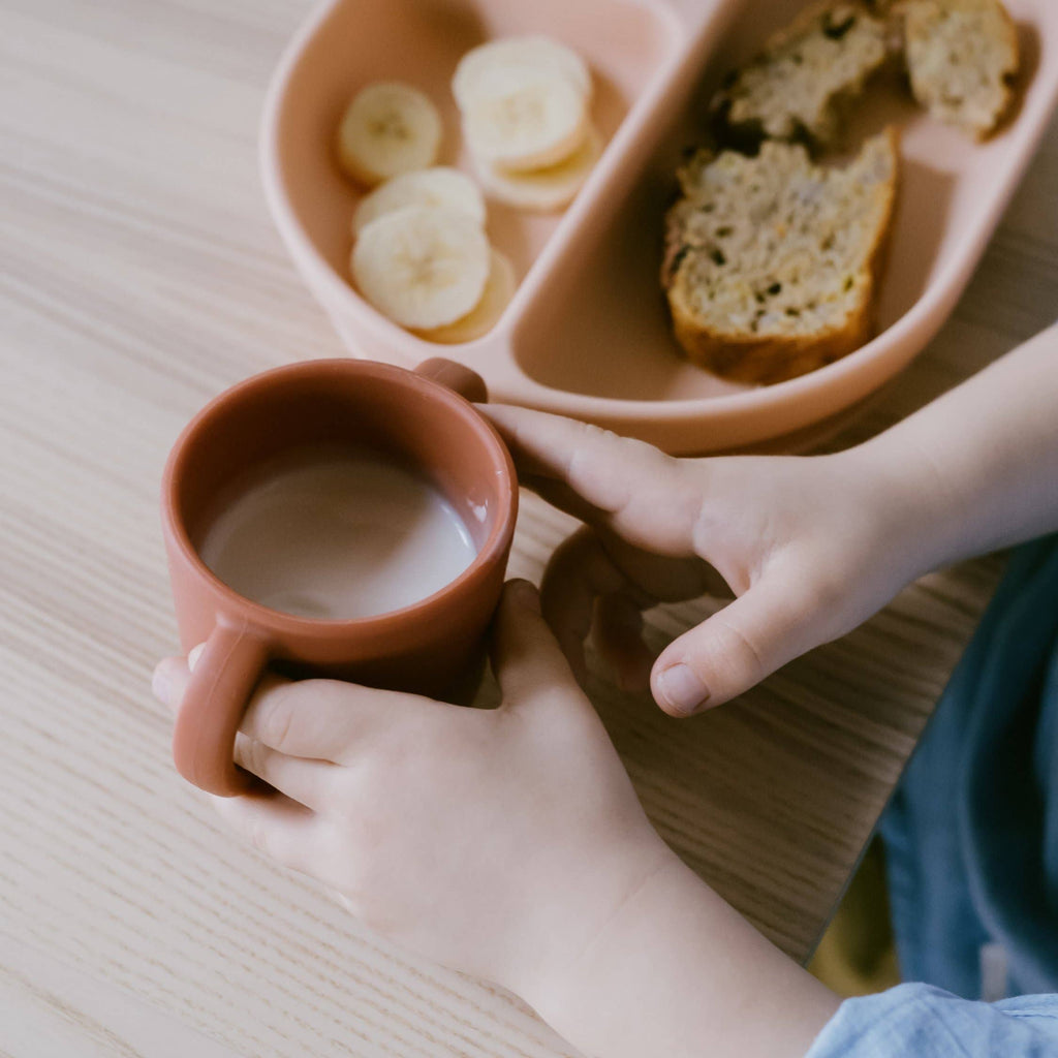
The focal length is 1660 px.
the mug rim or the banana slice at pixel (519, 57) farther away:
The banana slice.
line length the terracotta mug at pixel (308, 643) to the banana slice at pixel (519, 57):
248 mm.
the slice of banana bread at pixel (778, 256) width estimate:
65 mm.
